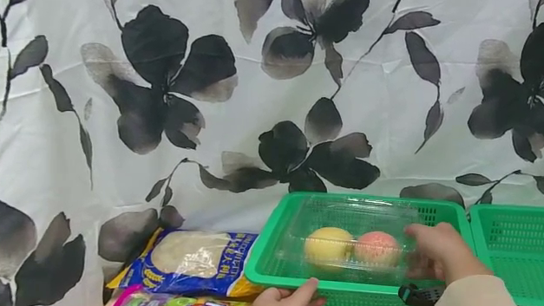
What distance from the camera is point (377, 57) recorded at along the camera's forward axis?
2.038 feet

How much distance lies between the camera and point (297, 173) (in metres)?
0.774

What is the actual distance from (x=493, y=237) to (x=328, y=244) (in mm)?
353

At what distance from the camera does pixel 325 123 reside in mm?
706

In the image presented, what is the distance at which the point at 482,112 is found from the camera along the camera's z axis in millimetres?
613

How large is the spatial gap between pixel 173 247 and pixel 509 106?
64.2cm

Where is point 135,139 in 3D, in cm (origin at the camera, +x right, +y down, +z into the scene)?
(-20.3, -2.2, 68.1)

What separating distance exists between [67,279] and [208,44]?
0.420 m

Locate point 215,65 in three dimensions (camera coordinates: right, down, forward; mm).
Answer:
(-83, -150, 678)

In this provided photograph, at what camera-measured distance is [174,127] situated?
2.408 ft

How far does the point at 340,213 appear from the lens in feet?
2.569

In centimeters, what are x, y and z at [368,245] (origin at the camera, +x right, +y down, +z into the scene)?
(15.0, 16.1, 61.4)

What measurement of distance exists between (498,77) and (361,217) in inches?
14.65

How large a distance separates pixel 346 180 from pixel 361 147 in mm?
88

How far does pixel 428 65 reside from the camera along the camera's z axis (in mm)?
607

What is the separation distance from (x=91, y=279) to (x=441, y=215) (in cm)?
59.5

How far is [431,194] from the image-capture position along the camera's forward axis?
2.377ft

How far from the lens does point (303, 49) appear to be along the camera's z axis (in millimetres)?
597
